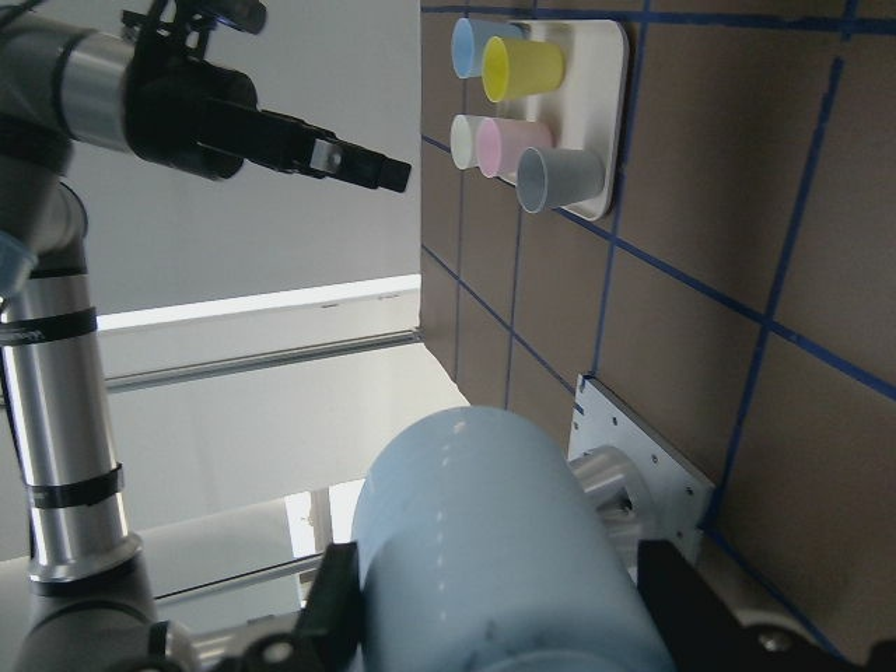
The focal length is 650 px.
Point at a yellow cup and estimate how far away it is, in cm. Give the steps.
Location: (521, 69)
Opposite edges: (483, 69), (563, 69)
Apparent size = 563 − 483 = 80 px
Actual size ≈ 10.2 cm
Distance from the camera = focal length × actual size / apparent size = 650 × 10.2 / 80 = 82.9 cm
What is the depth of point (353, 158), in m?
0.421
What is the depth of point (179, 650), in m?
0.506
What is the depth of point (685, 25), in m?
0.608
